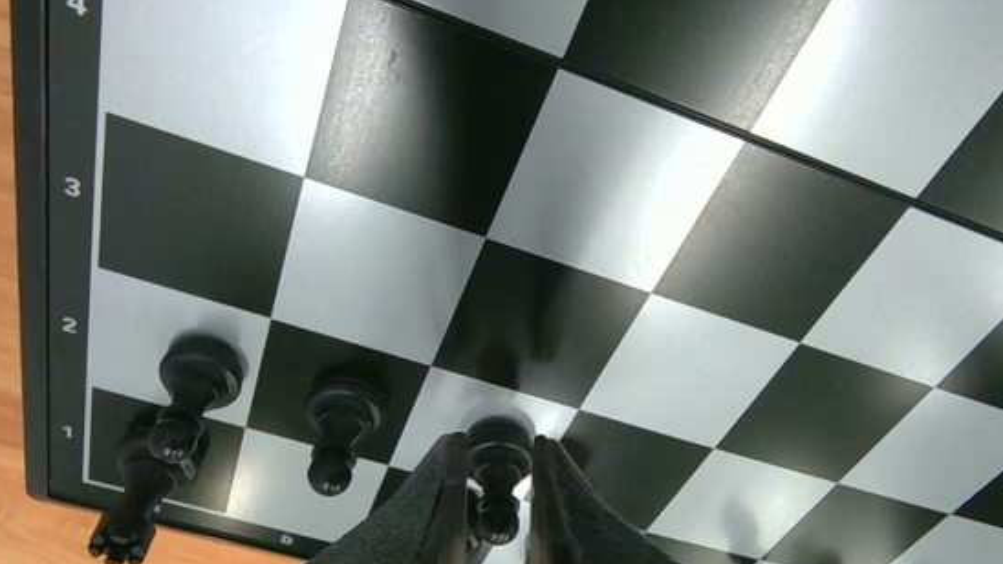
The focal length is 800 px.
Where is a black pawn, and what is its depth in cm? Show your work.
Location: (346, 401)
Edge pixels: (309, 480), (359, 382)
Span in pixels = sqrt((359 - 309)^2 + (480 - 382)^2) = 110 px
True span ≈ 2.1 cm
Distance from the camera = focal length * true span / span in pixels = 800 * 2.1 / 110 = 15.3 cm
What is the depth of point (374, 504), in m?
0.184
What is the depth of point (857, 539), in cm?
19.0
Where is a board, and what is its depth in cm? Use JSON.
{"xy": [762, 193], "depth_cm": 12.9}
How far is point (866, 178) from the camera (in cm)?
12.7
